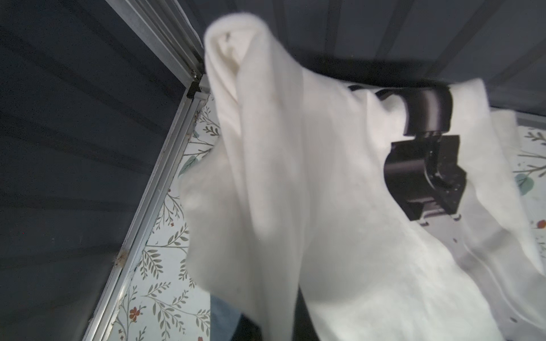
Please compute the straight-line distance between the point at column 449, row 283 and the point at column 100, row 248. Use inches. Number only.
15.0
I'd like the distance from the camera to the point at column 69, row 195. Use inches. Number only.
8.4
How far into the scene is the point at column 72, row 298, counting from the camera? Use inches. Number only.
9.6
